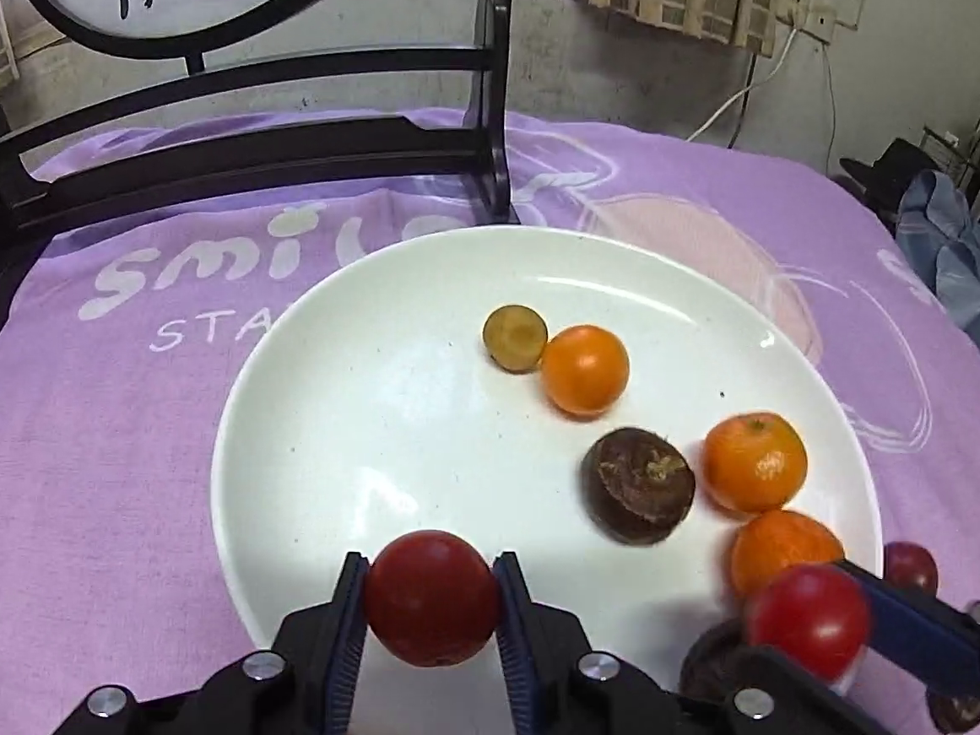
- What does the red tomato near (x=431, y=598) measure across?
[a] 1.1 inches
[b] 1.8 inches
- a
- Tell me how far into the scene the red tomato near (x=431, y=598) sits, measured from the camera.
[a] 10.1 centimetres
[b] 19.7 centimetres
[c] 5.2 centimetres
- a
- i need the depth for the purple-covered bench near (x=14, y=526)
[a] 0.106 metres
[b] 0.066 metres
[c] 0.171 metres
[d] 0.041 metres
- c
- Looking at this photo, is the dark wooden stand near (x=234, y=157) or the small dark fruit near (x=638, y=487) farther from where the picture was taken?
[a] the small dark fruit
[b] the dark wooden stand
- b
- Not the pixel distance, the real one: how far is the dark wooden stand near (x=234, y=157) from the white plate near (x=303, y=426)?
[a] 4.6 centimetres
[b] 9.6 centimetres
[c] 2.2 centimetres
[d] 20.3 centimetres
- d
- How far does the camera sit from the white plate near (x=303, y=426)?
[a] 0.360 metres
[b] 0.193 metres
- b
